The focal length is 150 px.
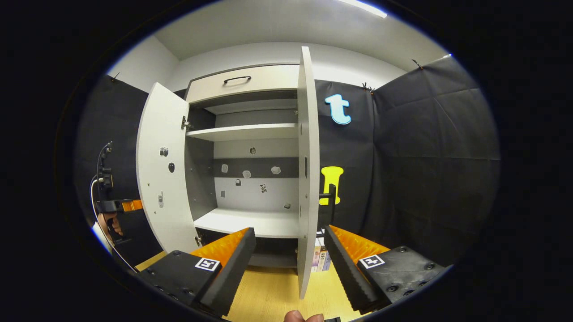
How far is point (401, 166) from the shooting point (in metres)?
0.645

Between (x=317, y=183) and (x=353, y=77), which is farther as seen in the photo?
(x=353, y=77)

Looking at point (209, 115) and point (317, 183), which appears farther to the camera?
point (209, 115)

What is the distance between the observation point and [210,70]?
0.885m

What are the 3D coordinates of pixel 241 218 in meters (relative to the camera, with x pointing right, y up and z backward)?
(-0.202, -0.274, -0.571)

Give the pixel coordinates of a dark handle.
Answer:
[234,78]

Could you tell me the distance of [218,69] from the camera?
895 millimetres

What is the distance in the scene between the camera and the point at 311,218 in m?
0.201

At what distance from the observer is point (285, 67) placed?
41.5 cm

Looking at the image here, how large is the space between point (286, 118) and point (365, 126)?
1.982 ft

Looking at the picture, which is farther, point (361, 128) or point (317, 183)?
point (361, 128)

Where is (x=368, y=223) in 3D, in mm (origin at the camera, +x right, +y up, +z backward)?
(606, -499, -864)

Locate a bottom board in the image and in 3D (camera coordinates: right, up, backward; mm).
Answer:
(250, 222), at (-152, -274, -539)

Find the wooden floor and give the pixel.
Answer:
[268,290]

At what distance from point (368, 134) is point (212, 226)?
3.622 ft

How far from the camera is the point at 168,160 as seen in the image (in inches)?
13.41

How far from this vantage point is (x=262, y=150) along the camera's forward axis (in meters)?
0.707

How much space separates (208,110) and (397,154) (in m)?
1.074

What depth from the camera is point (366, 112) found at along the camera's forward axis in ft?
2.934

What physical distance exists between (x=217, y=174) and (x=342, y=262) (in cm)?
74.6

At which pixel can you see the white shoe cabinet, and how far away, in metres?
(250, 132), 0.482 metres
